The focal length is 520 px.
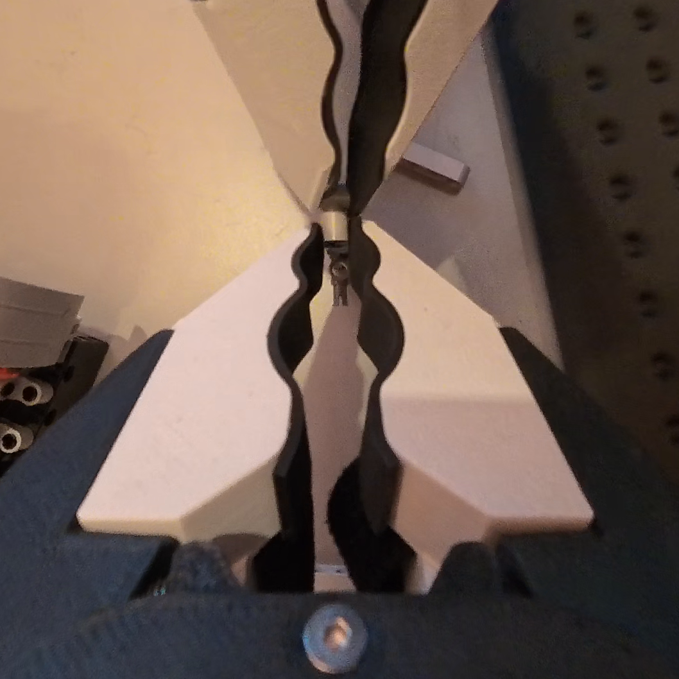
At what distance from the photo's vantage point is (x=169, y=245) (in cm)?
20.7

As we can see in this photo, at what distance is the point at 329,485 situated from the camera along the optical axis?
203 millimetres

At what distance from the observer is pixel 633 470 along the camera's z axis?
0.236ft

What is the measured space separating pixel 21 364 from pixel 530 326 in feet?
0.572

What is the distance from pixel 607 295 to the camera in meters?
0.184

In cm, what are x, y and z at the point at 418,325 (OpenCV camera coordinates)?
(1.4, -0.3, 9.5)

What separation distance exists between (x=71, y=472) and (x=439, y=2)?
9.9cm

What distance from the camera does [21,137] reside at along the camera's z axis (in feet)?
0.689

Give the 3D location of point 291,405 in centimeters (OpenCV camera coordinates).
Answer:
(-0.7, 0.9, 8.0)

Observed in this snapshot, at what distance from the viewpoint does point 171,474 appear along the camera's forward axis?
0.071 m

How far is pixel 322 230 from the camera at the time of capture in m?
0.134

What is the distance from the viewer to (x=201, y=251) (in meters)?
0.207

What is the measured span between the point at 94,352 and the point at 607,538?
0.183m

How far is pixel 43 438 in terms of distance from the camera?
76 millimetres

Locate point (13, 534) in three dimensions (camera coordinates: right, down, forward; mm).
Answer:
(-39, 23, 65)
